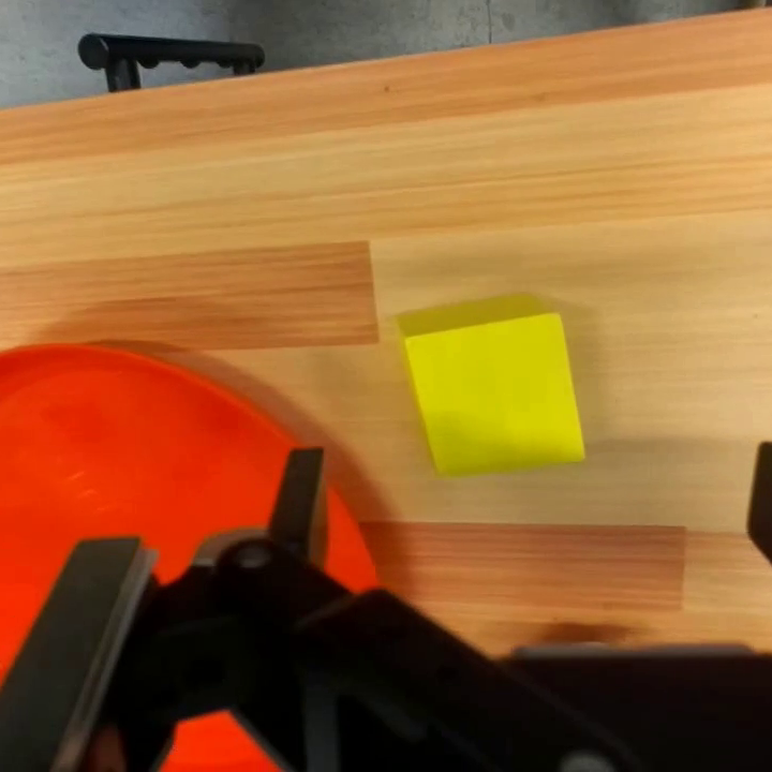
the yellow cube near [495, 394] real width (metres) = 0.04
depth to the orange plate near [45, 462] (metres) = 0.27
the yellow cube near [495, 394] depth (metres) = 0.20
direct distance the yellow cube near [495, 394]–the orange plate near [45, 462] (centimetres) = 17
